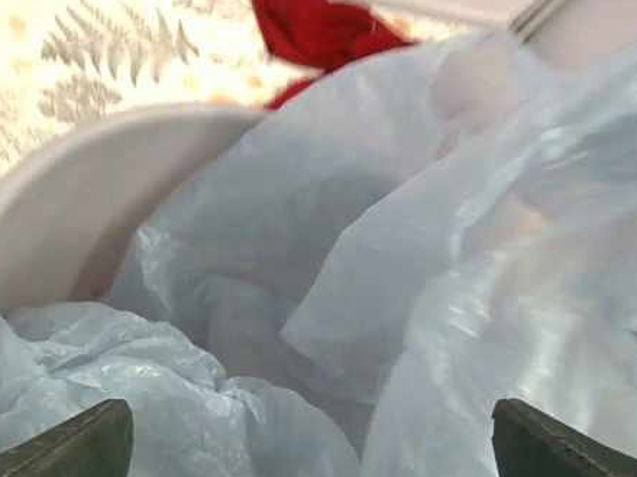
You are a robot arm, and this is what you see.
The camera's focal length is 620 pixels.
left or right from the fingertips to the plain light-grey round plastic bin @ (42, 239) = left
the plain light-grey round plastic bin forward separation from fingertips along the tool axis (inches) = 3.8
